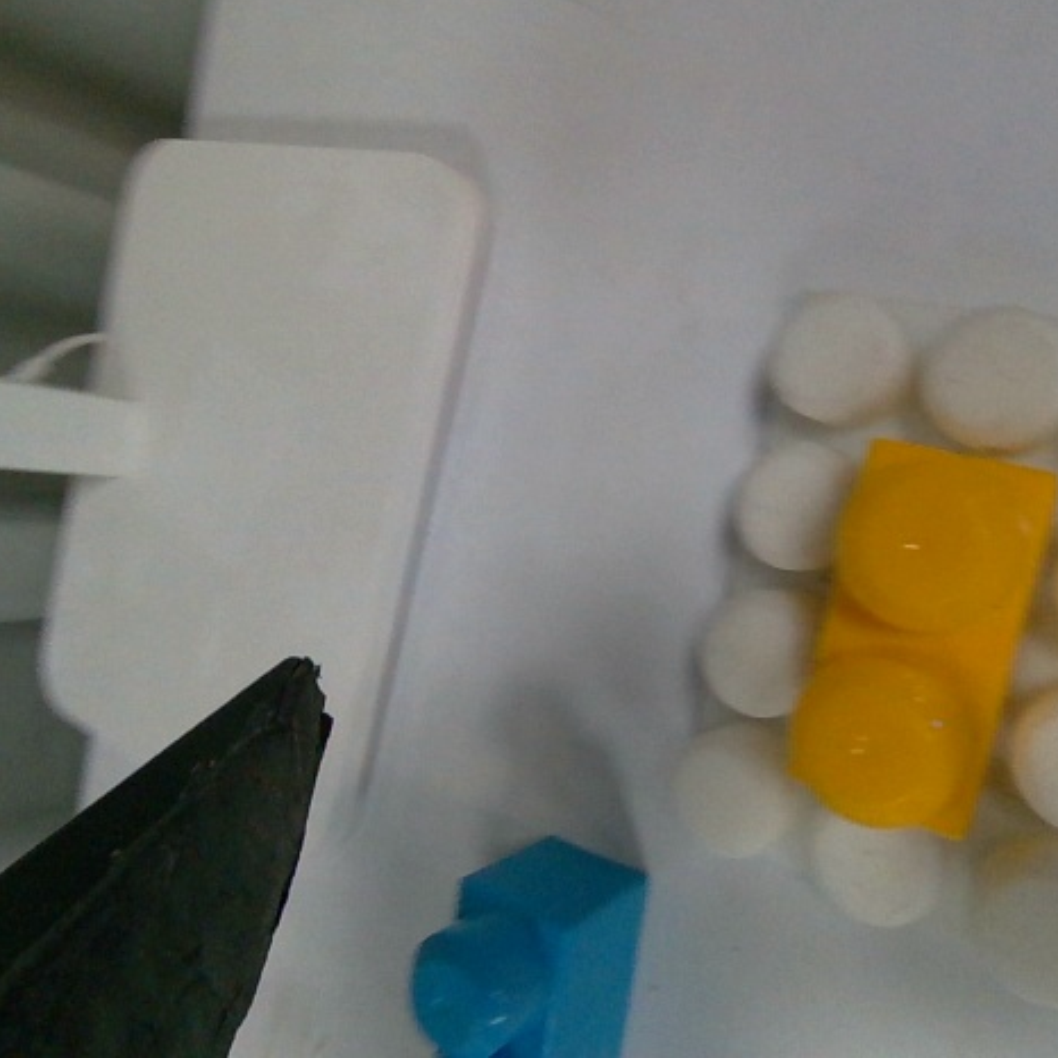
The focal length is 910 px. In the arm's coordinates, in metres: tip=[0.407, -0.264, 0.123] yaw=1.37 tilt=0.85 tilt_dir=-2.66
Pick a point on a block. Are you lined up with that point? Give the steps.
Block: at (916, 641)
Spot straight below the gripper: (865, 671)
Gap right in the image ≈ 0.005 m
Gap up in the image ≈ 0.005 m
Image right, in the arm's axes = (cos(yaw), sin(yaw)) = (cos(1.37), sin(1.37)) = (0.199, 0.980)
Image up, in the arm's axes = (-sin(yaw), cos(yaw)) = (-0.980, 0.199)
Move = gap right * image right + gap up * image up = 0.005 * (0.199, 0.980) + 0.005 * (-0.980, 0.199) = (-0.004, 0.006) m
Target = tip + move = (0.407, -0.264) + (-0.004, 0.006) = (0.403, -0.258) m
Distance to move = sqrt((-0.004)^2 + 0.006^2) = 0.007 m
Lined up (within 0.02 m)? 0.007 < 0.02, so yes
